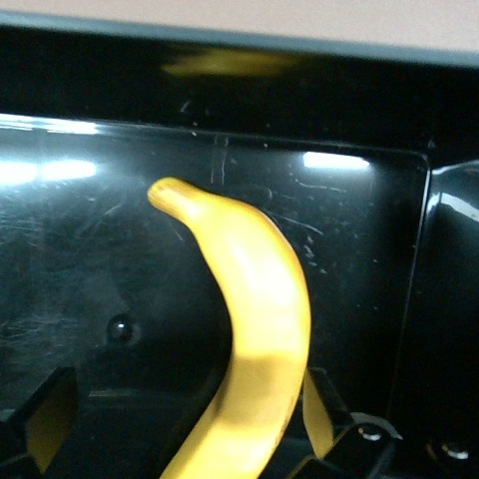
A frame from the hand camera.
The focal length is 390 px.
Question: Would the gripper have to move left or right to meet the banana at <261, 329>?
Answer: In this image, the banana at <261, 329> sits on the gripper's right.

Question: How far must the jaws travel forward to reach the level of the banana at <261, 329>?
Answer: Along the gripper's pointing direction, the banana at <261, 329> lies ahead of the fingertips by 0.6 centimetres.

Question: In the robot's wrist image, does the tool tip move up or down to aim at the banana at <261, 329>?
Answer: Pointing the TCP at the banana at <261, 329> means moving it in the image up.

